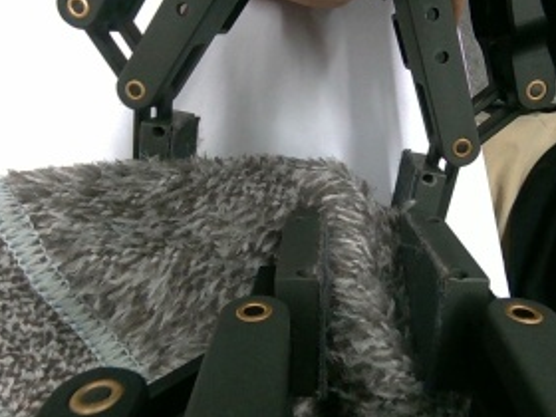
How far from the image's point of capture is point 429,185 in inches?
4.48

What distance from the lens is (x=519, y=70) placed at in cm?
10.1

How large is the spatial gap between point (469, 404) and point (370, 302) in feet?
0.08

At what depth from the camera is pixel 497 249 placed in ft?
0.50

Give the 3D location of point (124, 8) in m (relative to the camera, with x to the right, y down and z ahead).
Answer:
(-0.040, -0.052, 0.117)

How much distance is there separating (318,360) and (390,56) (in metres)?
0.14

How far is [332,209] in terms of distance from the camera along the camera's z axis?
0.09m

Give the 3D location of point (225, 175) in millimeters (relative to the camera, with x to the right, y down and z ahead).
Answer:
(-11, -7, 92)

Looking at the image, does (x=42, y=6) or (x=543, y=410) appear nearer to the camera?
(x=543, y=410)

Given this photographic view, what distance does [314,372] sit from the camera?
0.225 ft

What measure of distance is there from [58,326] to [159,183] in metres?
0.04

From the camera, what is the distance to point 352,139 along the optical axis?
0.17m

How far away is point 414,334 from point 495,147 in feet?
0.79

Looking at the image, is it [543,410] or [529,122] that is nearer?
[543,410]

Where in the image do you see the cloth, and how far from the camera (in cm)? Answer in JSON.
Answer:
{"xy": [149, 245], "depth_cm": 9.4}

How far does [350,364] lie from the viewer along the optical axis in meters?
0.07

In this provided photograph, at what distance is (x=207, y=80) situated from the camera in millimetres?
173

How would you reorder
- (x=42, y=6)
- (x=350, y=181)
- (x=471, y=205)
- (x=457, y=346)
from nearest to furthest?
(x=457, y=346) < (x=350, y=181) < (x=471, y=205) < (x=42, y=6)
